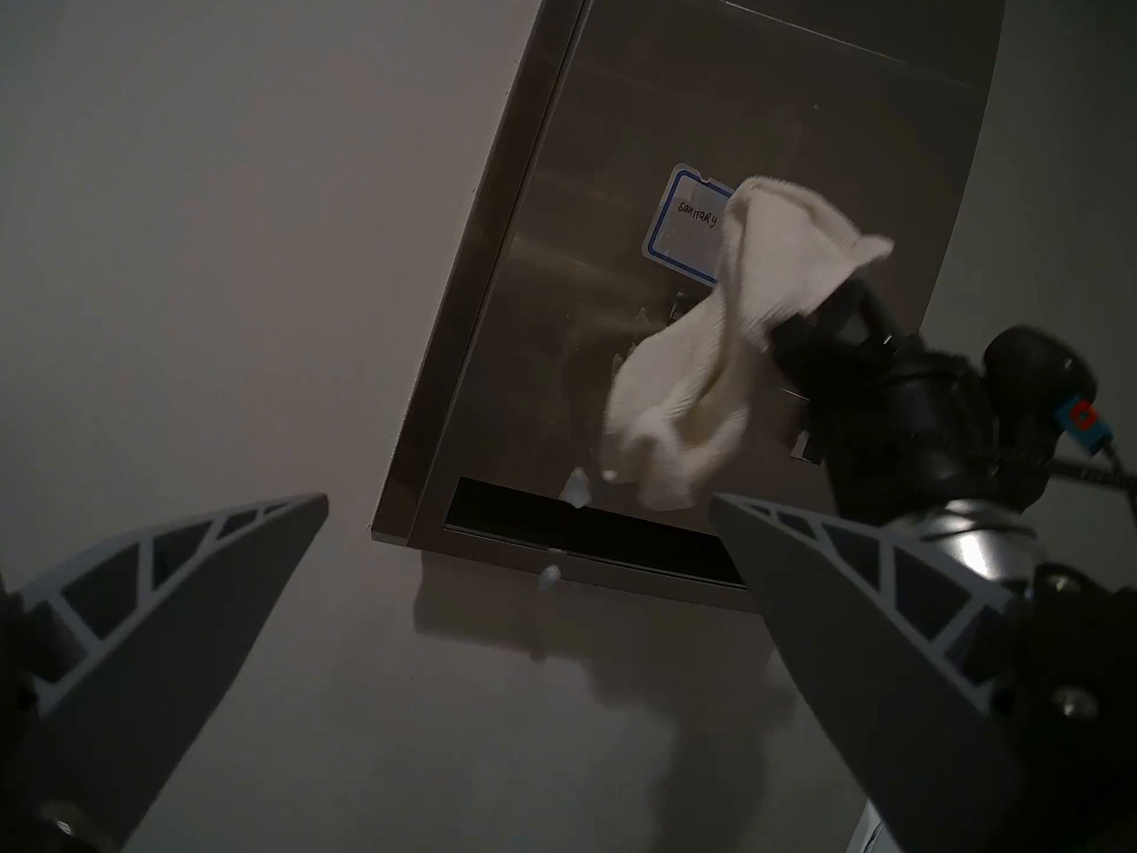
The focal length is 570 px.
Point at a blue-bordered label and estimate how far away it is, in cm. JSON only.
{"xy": [684, 236], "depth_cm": 33.4}
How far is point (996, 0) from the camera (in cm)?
36.5
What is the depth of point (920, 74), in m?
0.36
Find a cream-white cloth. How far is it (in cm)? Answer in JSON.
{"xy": [679, 399], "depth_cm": 29.8}
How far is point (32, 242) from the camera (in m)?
0.35
